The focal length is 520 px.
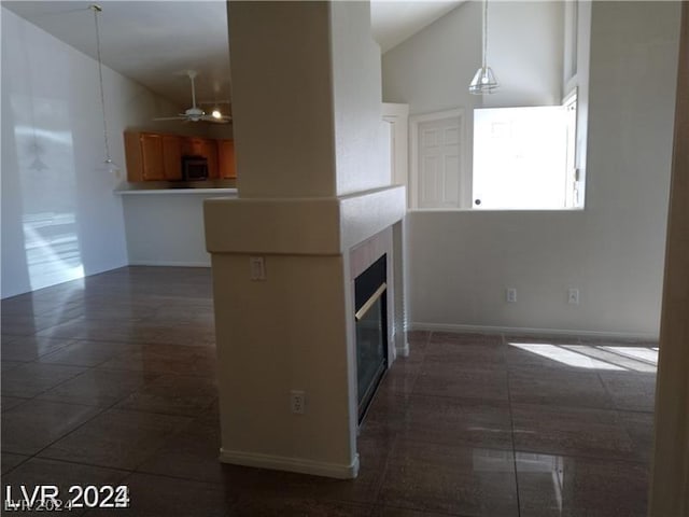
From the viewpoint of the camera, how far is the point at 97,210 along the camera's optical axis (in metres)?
7.50

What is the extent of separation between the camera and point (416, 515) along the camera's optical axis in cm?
210

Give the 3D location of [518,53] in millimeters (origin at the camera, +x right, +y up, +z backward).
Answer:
(2177, 2568, -6523)

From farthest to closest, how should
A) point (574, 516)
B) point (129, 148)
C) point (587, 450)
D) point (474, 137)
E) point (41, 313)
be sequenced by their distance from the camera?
point (129, 148), point (474, 137), point (41, 313), point (587, 450), point (574, 516)

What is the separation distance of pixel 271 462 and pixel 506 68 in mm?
5862

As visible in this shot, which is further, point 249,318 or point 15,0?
point 15,0

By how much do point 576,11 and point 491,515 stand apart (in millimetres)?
5328

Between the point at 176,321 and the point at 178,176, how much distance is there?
192 inches

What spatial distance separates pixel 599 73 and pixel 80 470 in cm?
422

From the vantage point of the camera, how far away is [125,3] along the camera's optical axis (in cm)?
568

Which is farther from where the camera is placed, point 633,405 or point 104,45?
point 104,45

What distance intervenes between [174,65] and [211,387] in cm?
580

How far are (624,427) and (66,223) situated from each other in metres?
6.83

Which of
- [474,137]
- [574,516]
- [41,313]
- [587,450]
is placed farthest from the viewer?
[474,137]

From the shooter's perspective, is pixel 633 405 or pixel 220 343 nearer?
pixel 220 343

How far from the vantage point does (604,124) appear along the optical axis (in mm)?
3945

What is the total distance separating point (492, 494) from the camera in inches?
87.5

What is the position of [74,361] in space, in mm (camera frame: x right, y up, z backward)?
(-2022, -771, -3906)

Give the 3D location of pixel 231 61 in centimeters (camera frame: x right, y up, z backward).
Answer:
(-49, 86, -228)

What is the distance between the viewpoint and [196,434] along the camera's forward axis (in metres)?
2.80

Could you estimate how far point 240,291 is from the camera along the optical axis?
7.74 ft

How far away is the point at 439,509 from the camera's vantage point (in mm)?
2127

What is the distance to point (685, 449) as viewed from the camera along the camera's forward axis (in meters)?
1.33
